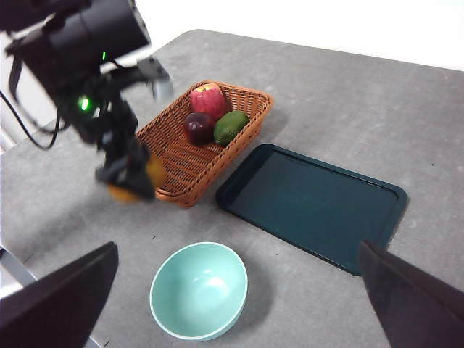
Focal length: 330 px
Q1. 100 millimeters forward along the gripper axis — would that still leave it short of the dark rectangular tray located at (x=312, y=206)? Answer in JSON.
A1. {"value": true}

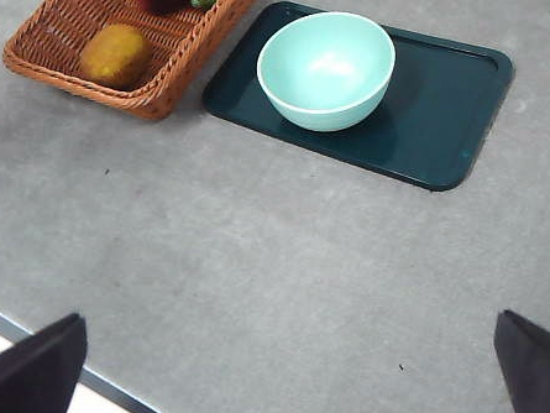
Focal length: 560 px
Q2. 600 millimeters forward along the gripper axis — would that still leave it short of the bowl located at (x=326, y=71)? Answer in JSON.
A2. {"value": false}

